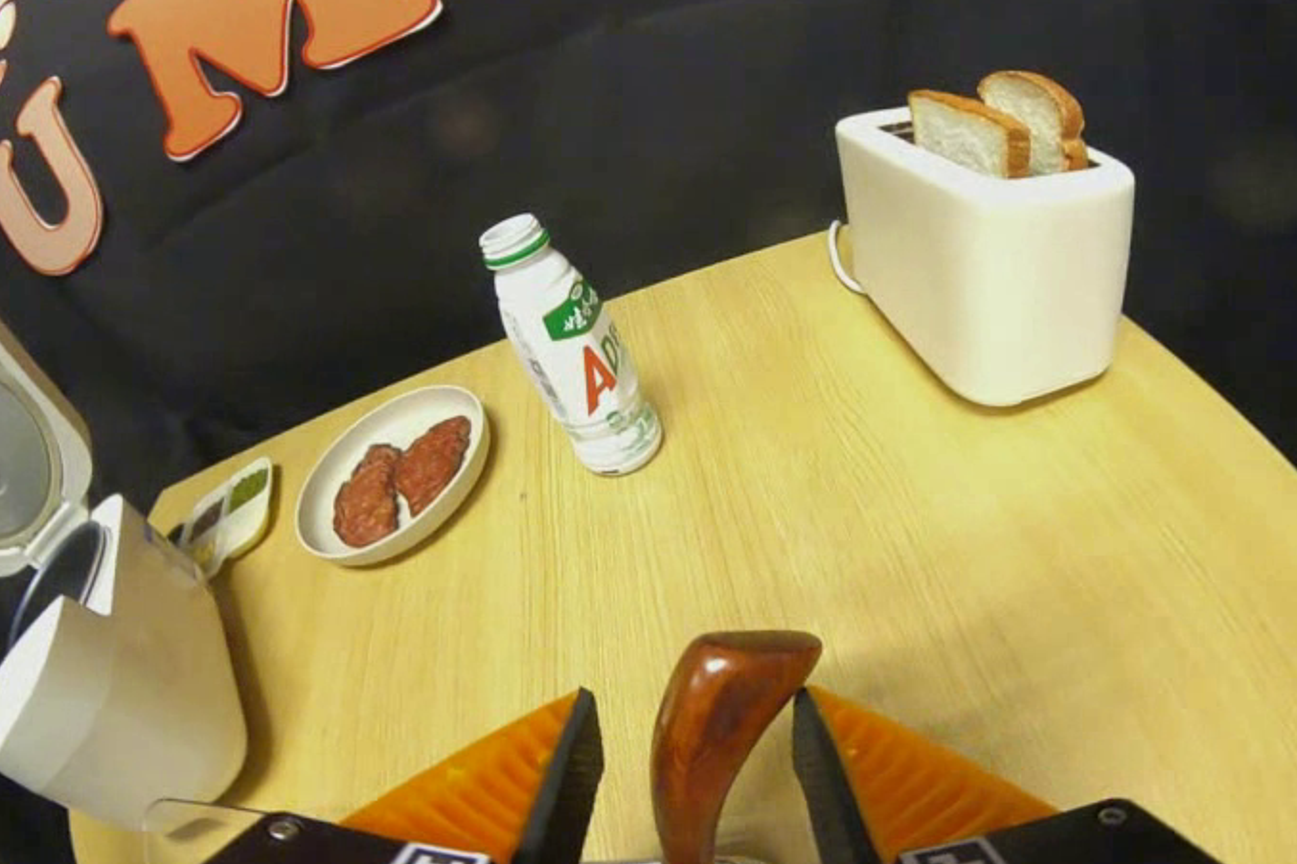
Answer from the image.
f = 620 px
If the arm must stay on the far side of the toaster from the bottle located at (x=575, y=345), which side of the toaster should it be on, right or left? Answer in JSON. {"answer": "right"}
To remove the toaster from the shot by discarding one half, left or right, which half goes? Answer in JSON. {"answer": "right"}
